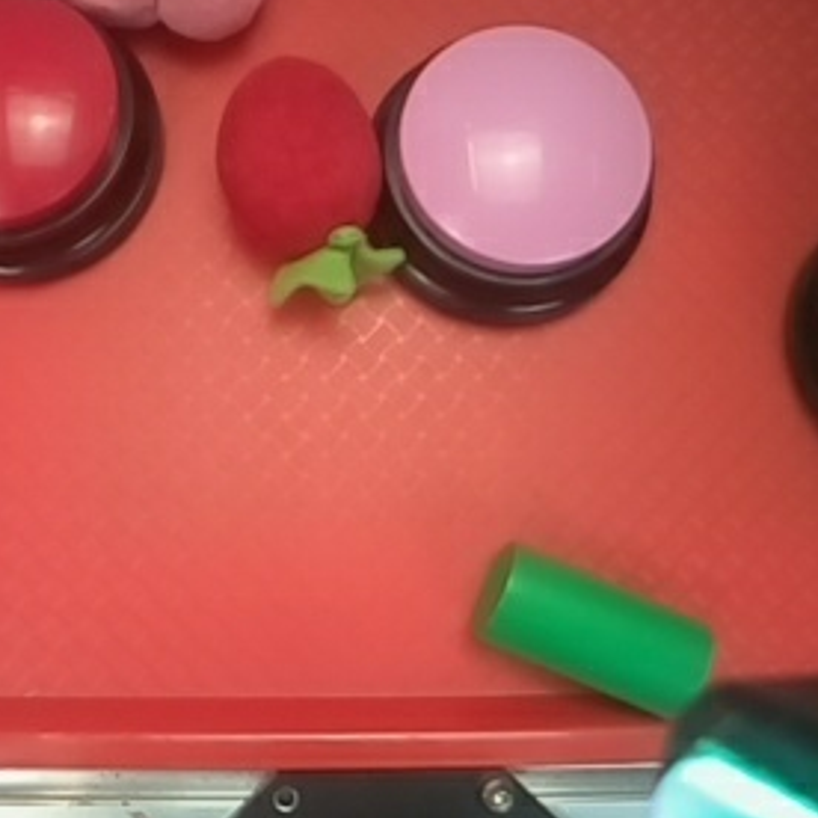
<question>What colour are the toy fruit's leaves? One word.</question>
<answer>Green</answer>
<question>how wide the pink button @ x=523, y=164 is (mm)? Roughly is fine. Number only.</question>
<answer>75</answer>
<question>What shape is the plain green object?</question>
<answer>A cylinder</answer>
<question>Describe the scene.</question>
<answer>A red textured surface holds a pink dome button, part of a red dome button, a red fruit-like toy with green leaves, and a green cylinder. A metal edge with a dark bracket runs along the bottom, and a dark object with a glossy teal part shows in the lower right corner.</answer>
